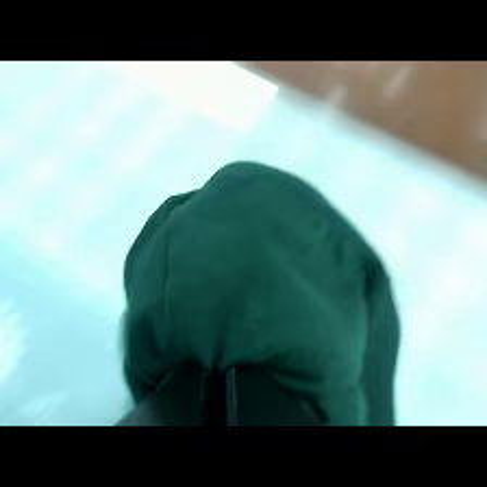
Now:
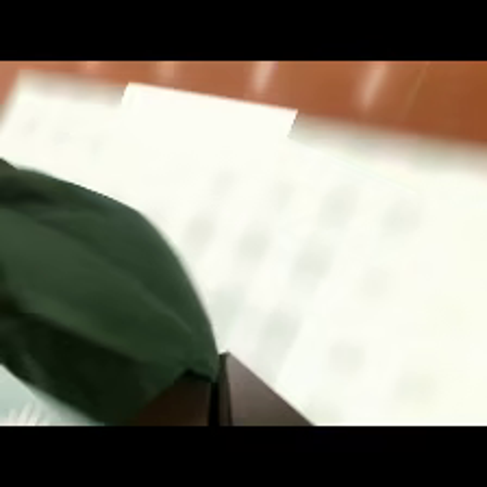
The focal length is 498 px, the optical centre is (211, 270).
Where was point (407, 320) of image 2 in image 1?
[425, 331]
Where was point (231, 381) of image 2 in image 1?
on the gripper
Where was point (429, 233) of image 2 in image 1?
[469, 252]
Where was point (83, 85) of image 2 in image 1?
out of view
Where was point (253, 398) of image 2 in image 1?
on the gripper
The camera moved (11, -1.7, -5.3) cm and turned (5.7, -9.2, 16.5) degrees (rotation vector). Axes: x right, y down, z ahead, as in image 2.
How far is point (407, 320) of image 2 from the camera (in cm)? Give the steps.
In image 1: (425, 331)
Lens distortion: small
Without the rotation = (425, 331) rotated by (-5.7, 9.2, -16.5) degrees = (547, 307)
Shift in x = 547 - 407 = 140 px
Pixels from centre = 547 - 211 = 336 px
Depth = (focal length × move right - pixels from centre × move ahead) / shift = (498 × 11 - 336 × (-5.3)) / 140 = (5478 - (-1780.8)) / 140 = 7258.8 / 140 = 51.8 cm
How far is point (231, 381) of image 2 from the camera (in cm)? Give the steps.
In image 1: it moves with the camera, so can't triangulate
Estimated depth ≈ 17.0 cm
